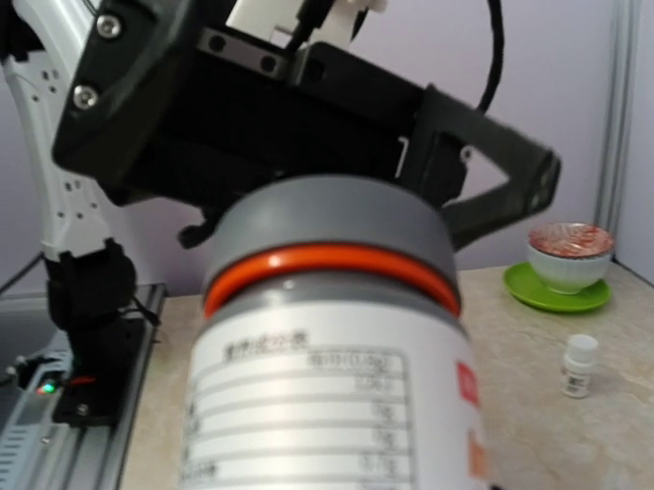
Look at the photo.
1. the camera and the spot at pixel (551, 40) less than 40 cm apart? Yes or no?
no
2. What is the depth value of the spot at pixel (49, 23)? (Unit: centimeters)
approx. 33.2 cm
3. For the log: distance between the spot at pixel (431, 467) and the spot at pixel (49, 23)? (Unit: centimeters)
approx. 38.9 cm
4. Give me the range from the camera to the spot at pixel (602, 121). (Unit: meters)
approx. 0.791 m
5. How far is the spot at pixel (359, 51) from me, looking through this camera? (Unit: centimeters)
approx. 69.2 cm
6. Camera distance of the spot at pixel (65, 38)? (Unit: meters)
approx. 0.322 m
